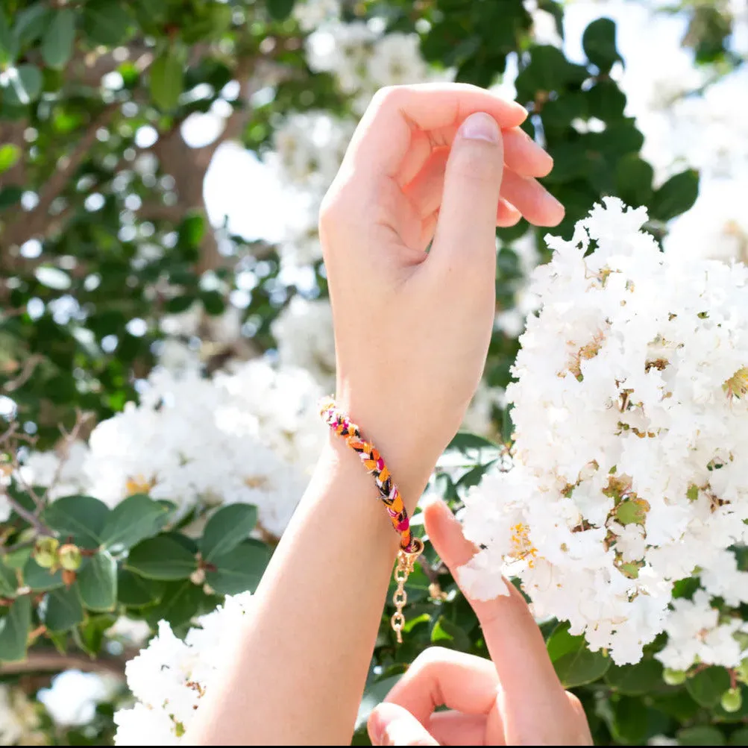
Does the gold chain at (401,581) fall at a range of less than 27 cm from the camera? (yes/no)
no
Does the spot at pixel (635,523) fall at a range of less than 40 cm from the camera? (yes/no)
no
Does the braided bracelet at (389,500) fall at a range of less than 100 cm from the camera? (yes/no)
yes
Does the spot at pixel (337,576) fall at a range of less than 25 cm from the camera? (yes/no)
no
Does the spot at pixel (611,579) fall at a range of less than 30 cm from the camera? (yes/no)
no
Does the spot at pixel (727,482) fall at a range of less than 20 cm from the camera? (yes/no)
no
